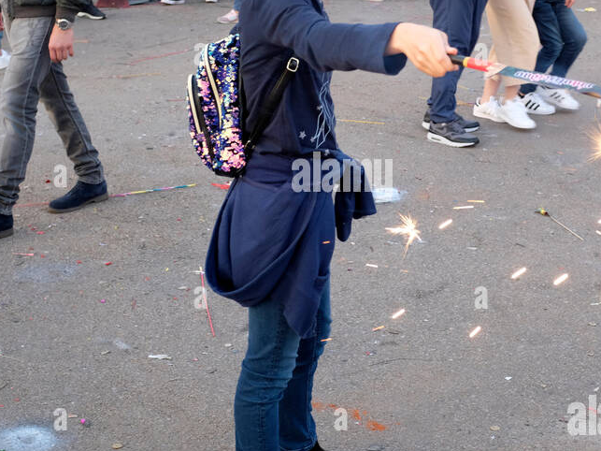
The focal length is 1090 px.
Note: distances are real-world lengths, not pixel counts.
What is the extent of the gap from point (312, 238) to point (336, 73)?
20.5 ft

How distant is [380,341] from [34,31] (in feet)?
7.88

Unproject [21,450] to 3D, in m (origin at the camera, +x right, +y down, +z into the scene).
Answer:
(-0.93, 0.75, 3.68)

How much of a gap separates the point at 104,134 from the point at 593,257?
136 inches

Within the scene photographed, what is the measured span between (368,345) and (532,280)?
1.01m

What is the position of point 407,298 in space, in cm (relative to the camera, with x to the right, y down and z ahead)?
(47, 33, 481)

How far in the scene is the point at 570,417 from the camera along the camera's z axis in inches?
151

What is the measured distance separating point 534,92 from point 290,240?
17.2 feet

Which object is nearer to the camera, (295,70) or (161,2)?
(295,70)

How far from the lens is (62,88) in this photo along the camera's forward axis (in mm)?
5756

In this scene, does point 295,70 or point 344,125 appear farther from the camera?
point 344,125

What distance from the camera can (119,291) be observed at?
4907mm

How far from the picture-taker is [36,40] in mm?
5445

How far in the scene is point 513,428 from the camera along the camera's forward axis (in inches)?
149

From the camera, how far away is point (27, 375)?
4.17 m

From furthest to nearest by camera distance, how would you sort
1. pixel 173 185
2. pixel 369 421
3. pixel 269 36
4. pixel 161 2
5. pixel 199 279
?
pixel 161 2 → pixel 173 185 → pixel 199 279 → pixel 369 421 → pixel 269 36

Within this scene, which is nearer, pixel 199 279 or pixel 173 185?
pixel 199 279

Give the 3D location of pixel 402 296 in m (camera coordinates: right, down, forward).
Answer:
(0.45, 0.31, 4.84)

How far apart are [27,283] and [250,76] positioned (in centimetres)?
245

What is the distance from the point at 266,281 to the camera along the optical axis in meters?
2.97

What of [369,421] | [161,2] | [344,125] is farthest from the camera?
[161,2]

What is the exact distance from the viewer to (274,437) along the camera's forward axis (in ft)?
10.3

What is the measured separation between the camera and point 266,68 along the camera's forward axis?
2.86 meters
